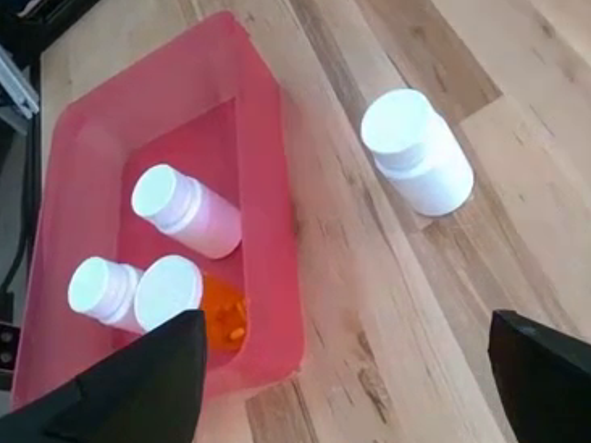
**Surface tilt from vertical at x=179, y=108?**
4 degrees.

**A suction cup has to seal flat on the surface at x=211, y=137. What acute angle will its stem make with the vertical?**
1 degree.

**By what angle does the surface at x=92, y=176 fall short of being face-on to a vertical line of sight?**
89 degrees.

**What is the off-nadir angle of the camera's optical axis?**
41 degrees.

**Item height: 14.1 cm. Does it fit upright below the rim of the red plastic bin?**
No.

